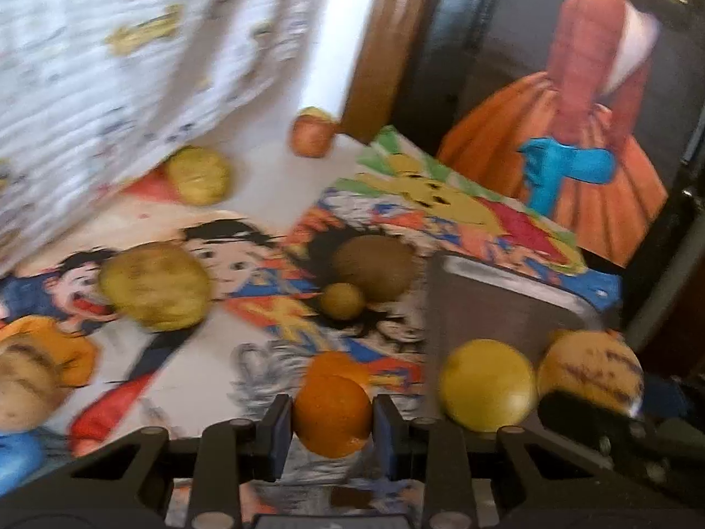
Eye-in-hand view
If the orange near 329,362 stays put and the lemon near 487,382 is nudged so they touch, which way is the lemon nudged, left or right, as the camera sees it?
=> Left.
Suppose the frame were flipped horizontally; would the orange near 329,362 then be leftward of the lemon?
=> No.
